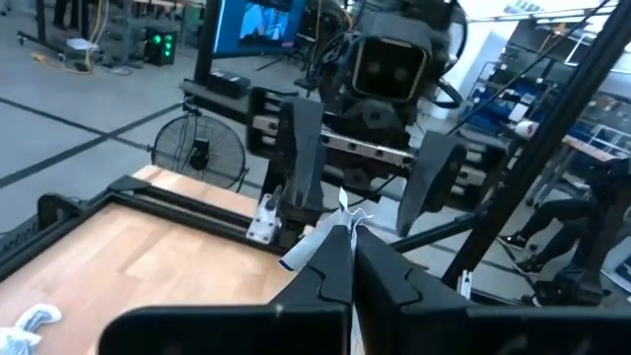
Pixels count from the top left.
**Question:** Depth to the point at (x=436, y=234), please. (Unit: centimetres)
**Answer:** The point at (x=436, y=234) lies at roughly 62.0 cm from the camera.

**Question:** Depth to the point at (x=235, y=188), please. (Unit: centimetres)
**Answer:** The point at (x=235, y=188) lies at roughly 214.8 cm from the camera.

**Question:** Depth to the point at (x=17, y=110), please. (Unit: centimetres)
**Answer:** The point at (x=17, y=110) lies at roughly 239.1 cm from the camera.

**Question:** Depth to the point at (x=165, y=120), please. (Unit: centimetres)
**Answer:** The point at (x=165, y=120) lies at roughly 311.0 cm from the camera.

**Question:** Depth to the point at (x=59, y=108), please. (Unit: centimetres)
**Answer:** The point at (x=59, y=108) lies at roughly 262.7 cm from the camera.

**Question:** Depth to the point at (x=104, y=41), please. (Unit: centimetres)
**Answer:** The point at (x=104, y=41) lies at roughly 403.3 cm from the camera.

